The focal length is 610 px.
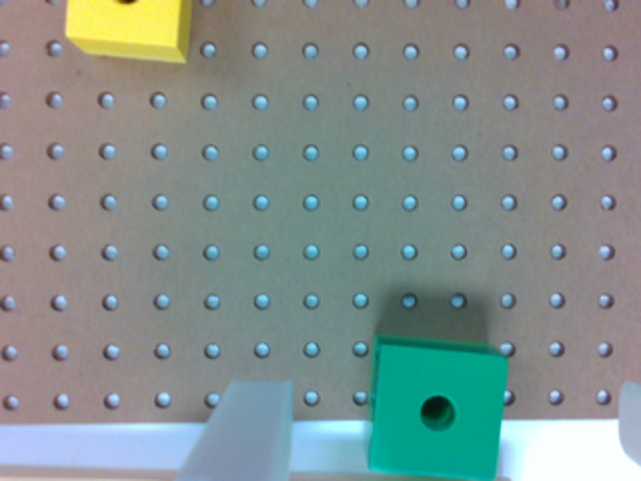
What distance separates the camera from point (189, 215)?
30.1 cm

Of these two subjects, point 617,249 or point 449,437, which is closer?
point 449,437

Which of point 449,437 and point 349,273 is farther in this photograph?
point 349,273

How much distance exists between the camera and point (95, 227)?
30.0cm

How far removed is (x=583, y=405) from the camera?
1.017 feet

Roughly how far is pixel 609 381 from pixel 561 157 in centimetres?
11.5

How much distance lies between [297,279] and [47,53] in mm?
163

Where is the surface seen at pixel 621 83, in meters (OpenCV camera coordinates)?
(0.148, -0.077, 0.305)

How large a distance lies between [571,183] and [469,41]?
0.086 m

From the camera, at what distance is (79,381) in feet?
0.993

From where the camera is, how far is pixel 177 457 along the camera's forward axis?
305mm

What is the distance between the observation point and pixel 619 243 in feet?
1.008

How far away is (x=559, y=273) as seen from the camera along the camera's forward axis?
30.7cm

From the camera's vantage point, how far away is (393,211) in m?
0.303

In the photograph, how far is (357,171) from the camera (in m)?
0.302

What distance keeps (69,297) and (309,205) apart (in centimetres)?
12.5

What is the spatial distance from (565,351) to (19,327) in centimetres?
26.9

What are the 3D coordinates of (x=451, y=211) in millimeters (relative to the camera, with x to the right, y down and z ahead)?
(64, -14, 304)

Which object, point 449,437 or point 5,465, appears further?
point 5,465

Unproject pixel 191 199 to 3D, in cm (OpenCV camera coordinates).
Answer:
(-6.4, -2.0, 30.1)

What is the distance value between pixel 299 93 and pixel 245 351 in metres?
0.130
